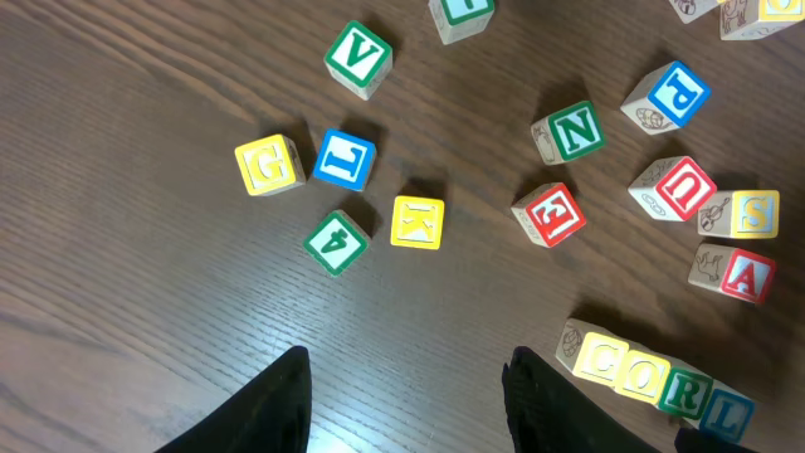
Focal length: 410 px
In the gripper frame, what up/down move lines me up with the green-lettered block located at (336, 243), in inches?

1.8 down

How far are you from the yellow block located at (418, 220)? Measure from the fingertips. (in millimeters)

156

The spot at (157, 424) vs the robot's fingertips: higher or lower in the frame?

lower

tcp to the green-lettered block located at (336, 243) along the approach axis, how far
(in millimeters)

146

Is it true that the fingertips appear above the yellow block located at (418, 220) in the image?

no

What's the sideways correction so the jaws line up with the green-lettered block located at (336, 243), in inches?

1.6 left

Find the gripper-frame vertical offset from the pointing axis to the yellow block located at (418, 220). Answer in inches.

1.3 down

